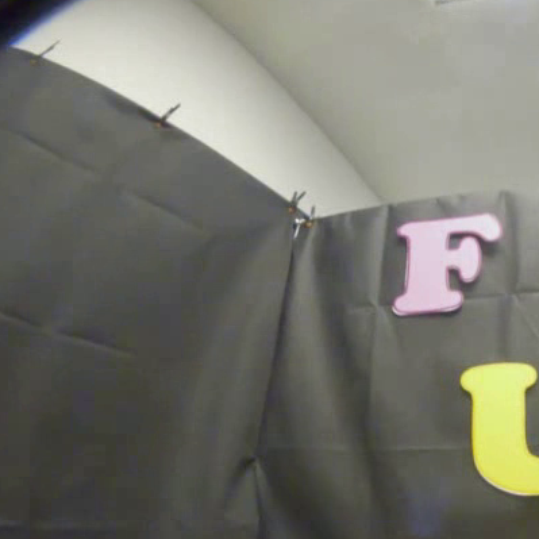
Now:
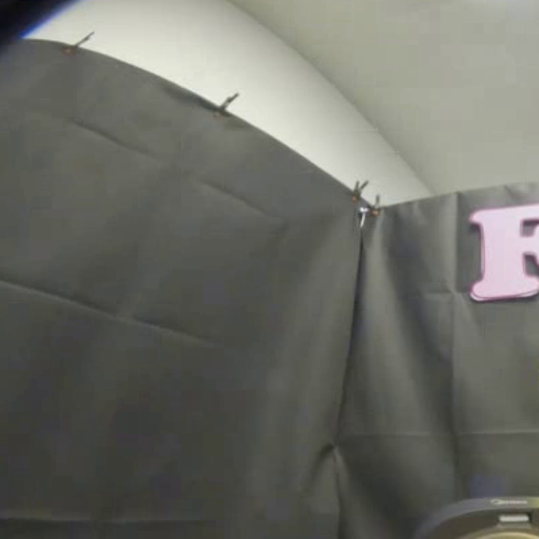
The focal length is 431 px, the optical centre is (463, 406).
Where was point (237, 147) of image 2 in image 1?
[172, 159]
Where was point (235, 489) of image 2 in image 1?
[155, 500]
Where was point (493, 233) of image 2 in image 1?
[419, 246]
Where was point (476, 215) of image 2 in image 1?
[404, 228]
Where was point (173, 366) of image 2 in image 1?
[97, 379]
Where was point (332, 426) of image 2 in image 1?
[254, 438]
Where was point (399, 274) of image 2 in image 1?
[326, 287]
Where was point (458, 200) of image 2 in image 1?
[389, 212]
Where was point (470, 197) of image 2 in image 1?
[401, 210]
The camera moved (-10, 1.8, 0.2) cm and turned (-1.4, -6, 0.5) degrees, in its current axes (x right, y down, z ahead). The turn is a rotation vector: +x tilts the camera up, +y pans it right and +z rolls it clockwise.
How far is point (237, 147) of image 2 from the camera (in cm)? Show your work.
Match in image 1: (172, 159)
Lens distortion: too large to triangulate
Depth: about 88.2 cm
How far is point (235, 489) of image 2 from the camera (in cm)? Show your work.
Match in image 1: (155, 500)
Lens distortion: too large to triangulate
Depth: about 81.9 cm
